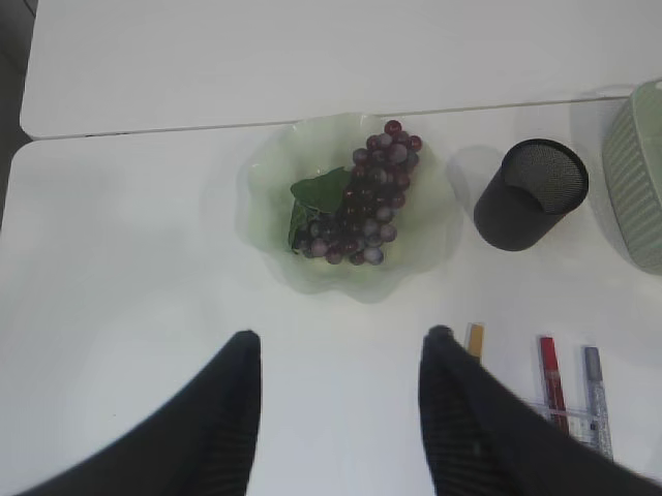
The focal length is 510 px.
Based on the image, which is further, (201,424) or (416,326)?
(416,326)

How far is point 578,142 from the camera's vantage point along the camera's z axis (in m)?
0.628

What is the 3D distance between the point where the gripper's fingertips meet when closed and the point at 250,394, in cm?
2.4

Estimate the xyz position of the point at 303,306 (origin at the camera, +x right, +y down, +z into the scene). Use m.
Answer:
(-0.030, 0.080, 0.543)

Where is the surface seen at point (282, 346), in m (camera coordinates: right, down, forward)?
(-0.050, 0.120, 0.526)

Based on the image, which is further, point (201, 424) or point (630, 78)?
point (630, 78)

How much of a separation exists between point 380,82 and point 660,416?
1.584ft

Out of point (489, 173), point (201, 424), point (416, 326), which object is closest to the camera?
point (201, 424)

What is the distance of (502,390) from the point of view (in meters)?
0.090

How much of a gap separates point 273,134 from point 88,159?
0.220 m

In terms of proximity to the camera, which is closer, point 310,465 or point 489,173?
point 310,465

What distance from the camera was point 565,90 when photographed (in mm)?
657

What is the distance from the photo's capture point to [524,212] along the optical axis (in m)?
0.488

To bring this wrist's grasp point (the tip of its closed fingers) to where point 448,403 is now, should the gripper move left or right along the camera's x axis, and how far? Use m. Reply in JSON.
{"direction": "right", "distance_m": 0.019}

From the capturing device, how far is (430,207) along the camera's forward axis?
549mm

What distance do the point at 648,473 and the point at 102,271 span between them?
58.3 cm

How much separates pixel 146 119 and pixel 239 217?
0.180m

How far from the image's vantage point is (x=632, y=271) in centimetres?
56.4

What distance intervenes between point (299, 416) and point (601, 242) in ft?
1.257

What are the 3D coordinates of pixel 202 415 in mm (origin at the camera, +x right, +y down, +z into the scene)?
(-21, 29, 81)

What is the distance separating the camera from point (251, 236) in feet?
1.692

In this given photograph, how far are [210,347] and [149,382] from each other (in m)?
0.067

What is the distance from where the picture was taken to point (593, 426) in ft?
1.622

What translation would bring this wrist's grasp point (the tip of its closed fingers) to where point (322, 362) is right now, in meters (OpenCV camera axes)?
(-0.012, 0.102, 0.400)

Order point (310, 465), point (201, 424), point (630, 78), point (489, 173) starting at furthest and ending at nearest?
point (630, 78), point (489, 173), point (310, 465), point (201, 424)

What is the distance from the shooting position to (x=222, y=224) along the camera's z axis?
0.578 metres

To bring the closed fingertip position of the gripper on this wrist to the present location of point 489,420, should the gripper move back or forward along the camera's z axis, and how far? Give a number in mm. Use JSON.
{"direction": "back", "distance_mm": 40}
